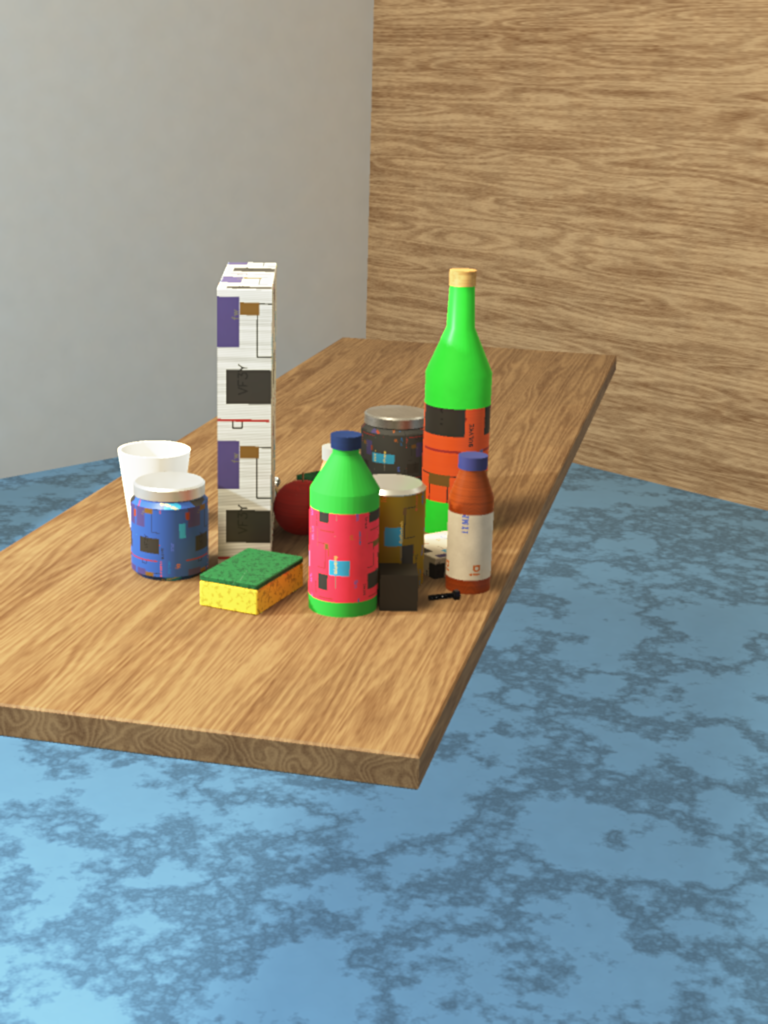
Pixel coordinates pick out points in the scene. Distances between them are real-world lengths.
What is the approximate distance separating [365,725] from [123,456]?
59.1 centimetres

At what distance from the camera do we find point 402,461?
184.4cm

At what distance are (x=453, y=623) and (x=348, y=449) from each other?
0.20 m

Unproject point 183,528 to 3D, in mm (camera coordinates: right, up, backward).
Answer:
(-205, -17, -1554)

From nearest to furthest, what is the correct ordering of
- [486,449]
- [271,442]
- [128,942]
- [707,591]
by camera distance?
[271,442], [486,449], [128,942], [707,591]

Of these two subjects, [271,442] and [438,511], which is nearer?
[271,442]

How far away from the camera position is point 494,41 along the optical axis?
5.51 metres

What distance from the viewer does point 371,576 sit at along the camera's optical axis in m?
1.48

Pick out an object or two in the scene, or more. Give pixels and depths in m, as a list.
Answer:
- jar [169,526]: 1.549 m
- cube [398,587]: 1.495 m

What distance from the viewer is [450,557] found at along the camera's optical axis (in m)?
1.56

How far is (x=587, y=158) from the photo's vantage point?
17.421 feet

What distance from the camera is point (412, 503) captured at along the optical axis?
1.52 meters

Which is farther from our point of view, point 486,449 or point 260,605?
point 486,449

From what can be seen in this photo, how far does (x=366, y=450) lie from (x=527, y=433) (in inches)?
18.43

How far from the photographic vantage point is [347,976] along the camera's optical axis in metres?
2.39

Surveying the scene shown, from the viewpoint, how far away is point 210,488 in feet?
6.30

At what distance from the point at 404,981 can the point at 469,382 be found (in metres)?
1.11

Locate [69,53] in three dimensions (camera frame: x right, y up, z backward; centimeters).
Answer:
(-103.6, 151.0, -500.4)
